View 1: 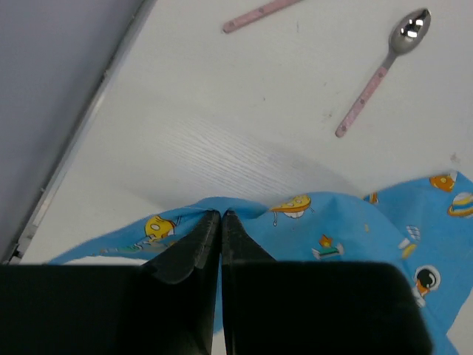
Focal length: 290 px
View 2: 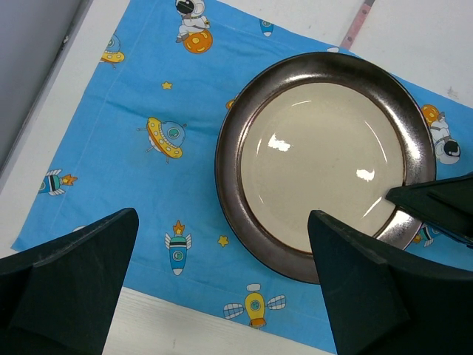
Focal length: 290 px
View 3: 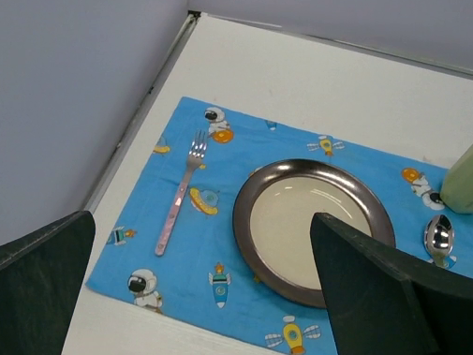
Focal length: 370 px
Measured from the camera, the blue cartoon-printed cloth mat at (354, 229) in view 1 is 35.5 centimeters away.
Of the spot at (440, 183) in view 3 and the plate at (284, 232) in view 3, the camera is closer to the plate at (284, 232) in view 3.
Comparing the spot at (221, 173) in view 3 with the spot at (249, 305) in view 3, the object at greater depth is the spot at (221, 173) in view 3.
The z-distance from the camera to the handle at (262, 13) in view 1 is 39.9 centimeters.
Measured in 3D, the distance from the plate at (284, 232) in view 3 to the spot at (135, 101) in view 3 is 36.0 centimeters.
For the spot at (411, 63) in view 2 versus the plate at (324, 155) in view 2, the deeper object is the spot at (411, 63) in view 2.
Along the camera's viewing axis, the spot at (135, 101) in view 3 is 65.7 centimeters out.
